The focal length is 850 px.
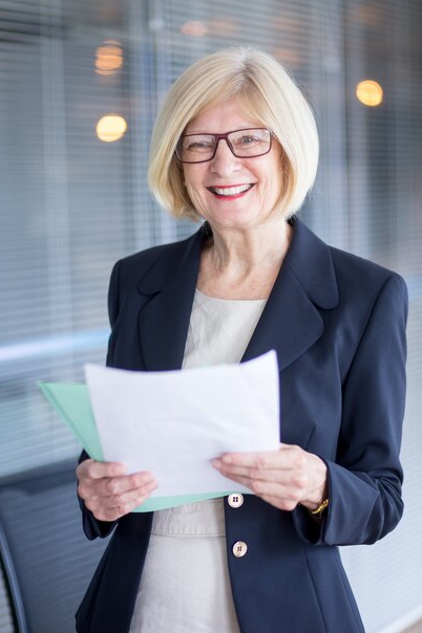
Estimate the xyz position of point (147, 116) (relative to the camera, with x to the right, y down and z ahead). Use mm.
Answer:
(-199, -626, 2672)

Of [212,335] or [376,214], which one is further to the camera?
[376,214]

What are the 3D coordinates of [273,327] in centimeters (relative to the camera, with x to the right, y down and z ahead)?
(11, 2, 145)

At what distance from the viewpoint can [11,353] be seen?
2.29m

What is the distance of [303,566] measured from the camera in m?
1.39

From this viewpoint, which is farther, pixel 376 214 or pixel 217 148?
pixel 376 214

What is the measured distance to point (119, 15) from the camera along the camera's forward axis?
8.35 ft

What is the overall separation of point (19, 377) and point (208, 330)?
932mm

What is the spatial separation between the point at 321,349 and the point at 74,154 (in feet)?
4.24

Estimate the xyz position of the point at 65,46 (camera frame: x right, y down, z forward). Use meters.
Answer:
(-0.41, -0.76, 2.41)

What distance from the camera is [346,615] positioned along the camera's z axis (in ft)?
4.70

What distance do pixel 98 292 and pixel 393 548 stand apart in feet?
6.39

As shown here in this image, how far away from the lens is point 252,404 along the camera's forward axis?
3.63 ft

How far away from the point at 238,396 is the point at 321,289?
1.47ft

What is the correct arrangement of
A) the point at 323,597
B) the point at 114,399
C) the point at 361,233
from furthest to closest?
the point at 361,233 > the point at 323,597 > the point at 114,399

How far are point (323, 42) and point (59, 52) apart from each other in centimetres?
134

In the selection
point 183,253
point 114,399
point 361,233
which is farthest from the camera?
point 361,233

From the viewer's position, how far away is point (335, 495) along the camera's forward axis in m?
1.28

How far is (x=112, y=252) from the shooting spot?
2.58 m

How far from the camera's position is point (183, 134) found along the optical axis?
1.56 meters

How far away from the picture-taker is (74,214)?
2.47 metres

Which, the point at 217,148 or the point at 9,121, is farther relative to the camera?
the point at 9,121

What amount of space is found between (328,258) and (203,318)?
25 cm
